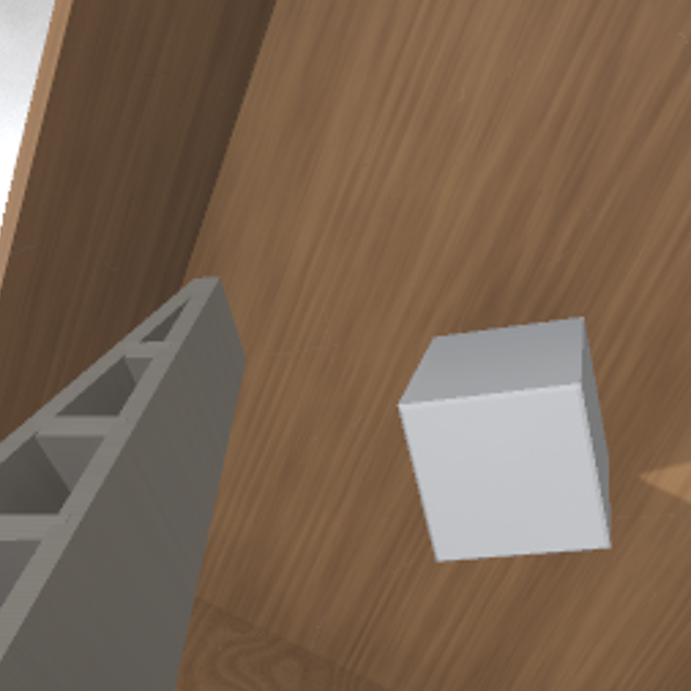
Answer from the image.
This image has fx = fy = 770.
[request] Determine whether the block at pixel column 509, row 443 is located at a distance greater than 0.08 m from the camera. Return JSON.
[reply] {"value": true}
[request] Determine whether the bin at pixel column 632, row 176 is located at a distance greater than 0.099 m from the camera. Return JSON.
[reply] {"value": true}
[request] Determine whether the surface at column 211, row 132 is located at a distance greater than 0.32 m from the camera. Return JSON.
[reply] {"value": false}
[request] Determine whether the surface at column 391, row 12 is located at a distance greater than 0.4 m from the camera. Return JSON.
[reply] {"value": false}
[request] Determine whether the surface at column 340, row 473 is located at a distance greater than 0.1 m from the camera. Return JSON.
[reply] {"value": true}
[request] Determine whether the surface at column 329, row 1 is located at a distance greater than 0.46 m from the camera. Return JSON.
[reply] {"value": false}
